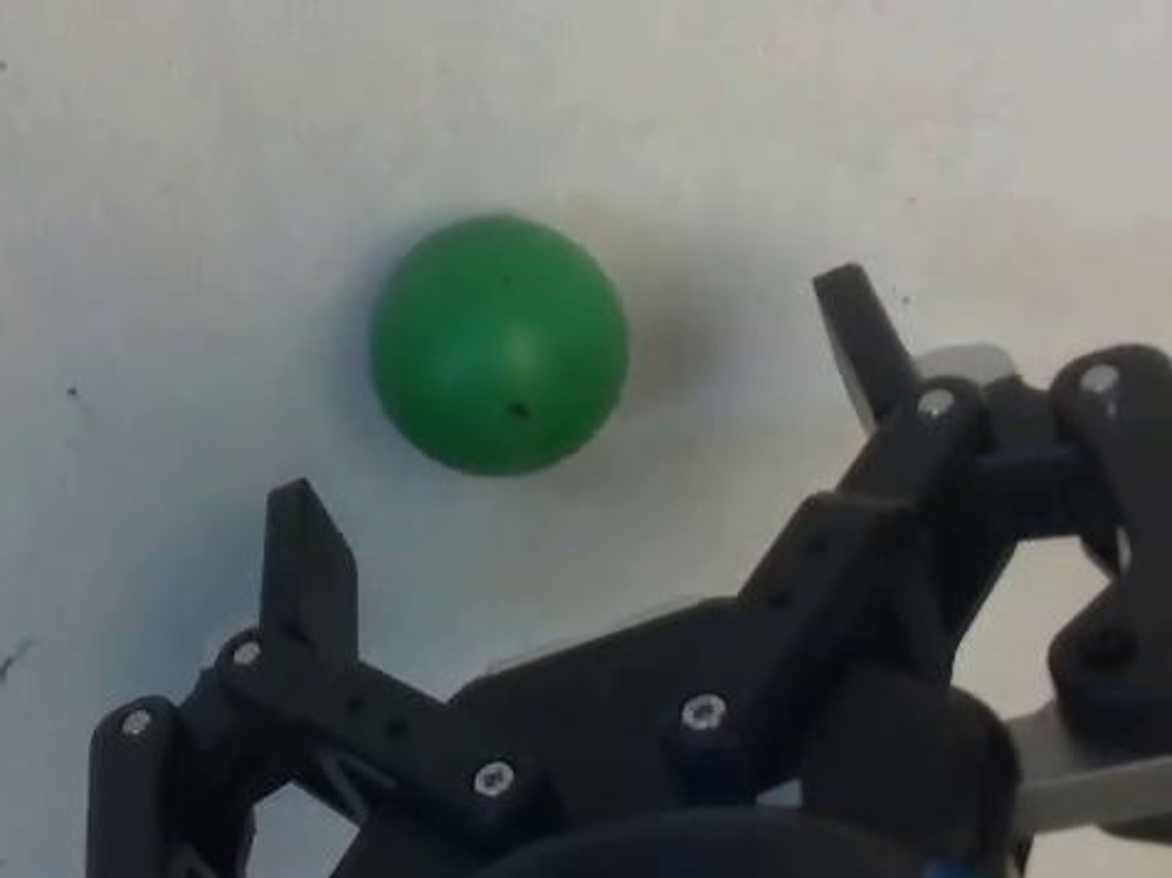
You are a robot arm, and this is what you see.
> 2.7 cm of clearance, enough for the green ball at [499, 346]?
No.
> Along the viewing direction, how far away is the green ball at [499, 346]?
Roughly 24.1 cm from the viewpoint.
